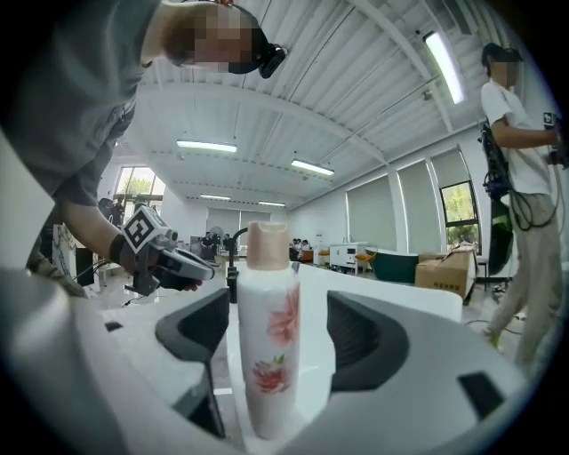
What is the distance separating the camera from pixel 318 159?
305.5 centimetres

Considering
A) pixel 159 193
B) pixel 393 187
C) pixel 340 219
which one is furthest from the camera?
pixel 159 193

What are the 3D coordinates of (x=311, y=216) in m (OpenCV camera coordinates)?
(1.252, -0.400, 5.486)

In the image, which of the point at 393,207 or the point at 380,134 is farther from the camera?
the point at 393,207

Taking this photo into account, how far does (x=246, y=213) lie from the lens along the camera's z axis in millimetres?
6394

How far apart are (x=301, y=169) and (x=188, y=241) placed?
5363 millimetres

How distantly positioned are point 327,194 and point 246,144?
10.669 ft

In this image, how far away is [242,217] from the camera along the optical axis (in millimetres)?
6308

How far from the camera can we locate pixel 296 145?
259.5cm

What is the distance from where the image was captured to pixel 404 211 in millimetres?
2367

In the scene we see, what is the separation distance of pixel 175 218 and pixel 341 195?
6697mm

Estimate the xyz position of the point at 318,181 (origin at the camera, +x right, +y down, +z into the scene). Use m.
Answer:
(1.162, -1.383, 3.996)

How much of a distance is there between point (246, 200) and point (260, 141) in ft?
11.719

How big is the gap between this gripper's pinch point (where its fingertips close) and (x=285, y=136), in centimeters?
288.6

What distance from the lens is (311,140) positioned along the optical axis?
243.8 cm

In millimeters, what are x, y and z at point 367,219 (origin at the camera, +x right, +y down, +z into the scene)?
(2352, -190, 3299)

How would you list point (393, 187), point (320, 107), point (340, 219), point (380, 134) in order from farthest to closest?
1. point (340, 219)
2. point (393, 187)
3. point (380, 134)
4. point (320, 107)

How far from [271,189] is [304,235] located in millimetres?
2395

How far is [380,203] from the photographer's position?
2948mm

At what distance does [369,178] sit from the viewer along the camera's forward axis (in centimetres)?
319.7

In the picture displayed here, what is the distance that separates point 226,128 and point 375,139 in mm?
2934

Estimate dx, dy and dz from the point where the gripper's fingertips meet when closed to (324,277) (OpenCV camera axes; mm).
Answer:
(270, 268, 674)

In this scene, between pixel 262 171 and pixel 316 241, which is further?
pixel 316 241

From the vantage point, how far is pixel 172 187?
3.951 m

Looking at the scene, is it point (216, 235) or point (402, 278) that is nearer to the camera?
point (402, 278)

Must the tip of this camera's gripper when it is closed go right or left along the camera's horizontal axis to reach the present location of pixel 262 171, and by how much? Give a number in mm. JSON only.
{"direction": "left", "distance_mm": 492}

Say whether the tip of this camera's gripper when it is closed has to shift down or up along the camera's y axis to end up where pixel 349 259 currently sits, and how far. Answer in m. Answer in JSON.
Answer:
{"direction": "down", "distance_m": 0.815}
